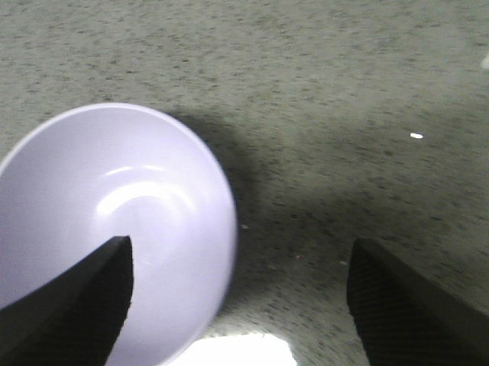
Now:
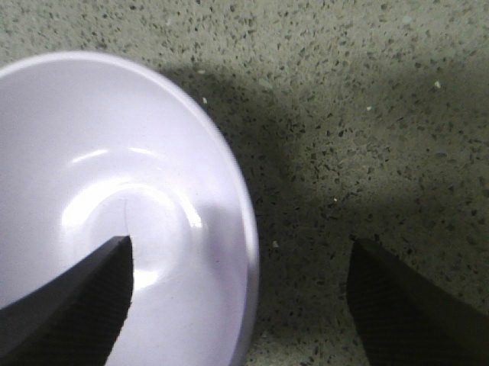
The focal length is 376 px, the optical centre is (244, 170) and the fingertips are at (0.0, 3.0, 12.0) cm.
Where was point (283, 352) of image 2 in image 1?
[255, 298]
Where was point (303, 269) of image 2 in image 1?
[265, 241]
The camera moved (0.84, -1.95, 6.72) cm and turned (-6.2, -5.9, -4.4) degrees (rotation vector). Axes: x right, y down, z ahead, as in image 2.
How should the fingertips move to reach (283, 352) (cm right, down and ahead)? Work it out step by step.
Match in image 1: (255, 298)
Lens distortion: small
Without the rotation = (255, 298) rotated by (6.2, 5.9, 4.4) degrees = (285, 257)
Disparity in y = 257 - 352 = -95 px
Pixels from centre = 257 - 170 = 87 px
Depth = (focal length * move down - pixels from centre * move ahead) / disparity = (376 * (-1.95) - 87 * 6.72) / (-95) = (-733.2 - 584.64) / (-95) = -1317.84 / (-95) = 13.9 cm
Right of the camera = (x - centre x) * depth / focal length = (283 - 244) * 13.9 / 376 = 1.4 cm
Down from the camera = (y - centre y) * depth / focal length = (352 - 170) * 13.9 / 376 = 6.7 cm
Offset = (right, down, depth) - fingertips = (1.4, 6.7, 13.9) - (0.0, 3.0, 12.0) = (1.4, 3.7, 1.9) cm
Between the fingers? no
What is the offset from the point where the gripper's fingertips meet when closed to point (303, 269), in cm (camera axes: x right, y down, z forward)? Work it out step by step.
Match in image 1: (265, 241)
Lens distortion: small
Without the rotation = (265, 241) rotated by (6.2, 5.9, 4.4) degrees = (300, 203)
Disparity in y = 203 - 269 = -66 px
Pixels from centre = 203 - 170 = 33 px
Depth = (focal length * move down - pixels from centre * move ahead) / disparity = (376 * (-1.95) - 33 * 6.72) / (-66) = (-733.2 - 221.76) / (-66) = -954.96 / (-66) = 14.5 cm
Right of the camera = (x - centre x) * depth / focal length = (303 - 244) * 14.5 / 376 = 2.3 cm
Down from the camera = (y - centre y) * depth / focal length = (269 - 170) * 14.5 / 376 = 3.8 cm
Offset = (right, down, depth) - fingertips = (2.3, 3.8, 14.5) - (0.0, 3.0, 12.0) = (2.3, 0.8, 2.5) cm
Between the fingers? no
